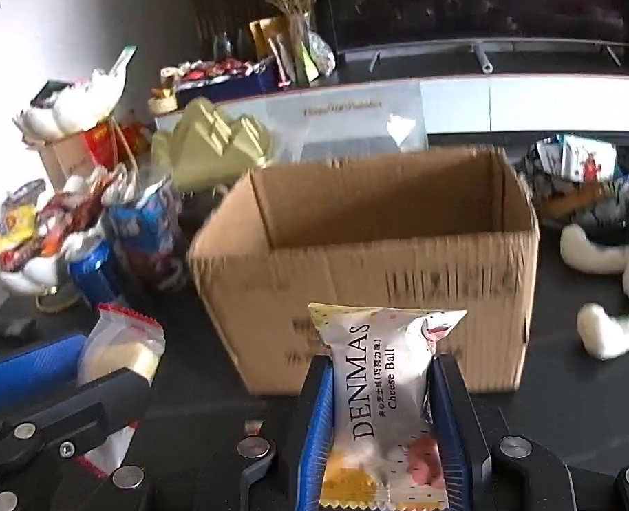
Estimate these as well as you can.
Is the spot at (377, 146) or is the low white cabinet at (542, 103) the farther one from the camera? low white cabinet at (542, 103)
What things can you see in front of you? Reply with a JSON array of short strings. ["cardboard box", "snack packet", "blue can", "clear zip bag", "gold bow-like wrapping", "white bowl of snacks", "television", "white cabinet", "dark table"]
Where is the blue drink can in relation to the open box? To the left of it
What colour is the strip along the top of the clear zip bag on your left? Red
Say the depth of the spot at (414, 281). [centimeters] 25.5
